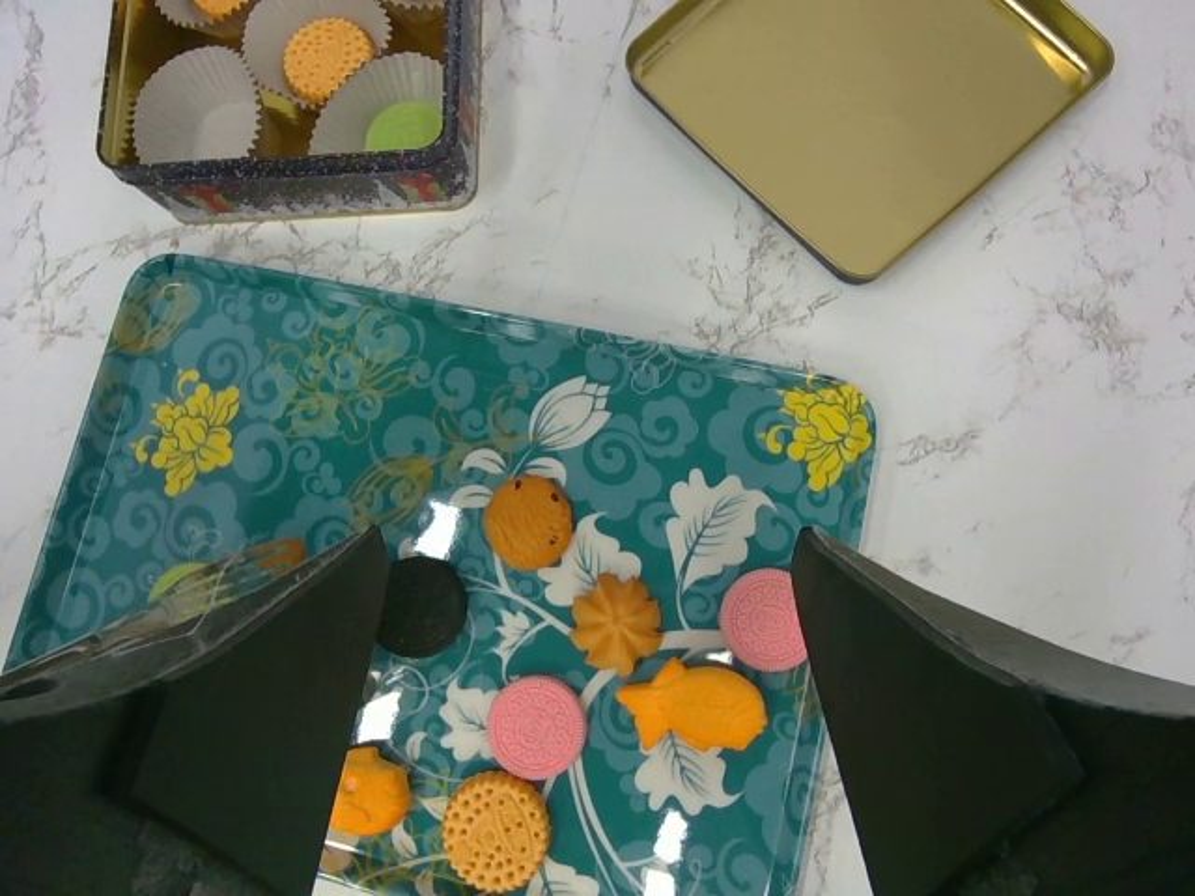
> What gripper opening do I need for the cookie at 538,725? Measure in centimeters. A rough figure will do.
Somewhere near 4 cm.
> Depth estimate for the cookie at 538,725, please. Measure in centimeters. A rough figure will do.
Maybe 32 cm.
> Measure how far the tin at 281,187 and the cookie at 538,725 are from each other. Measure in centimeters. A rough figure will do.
Close to 28 cm.
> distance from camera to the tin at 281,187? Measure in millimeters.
The camera is 352 mm from the tin at 281,187.
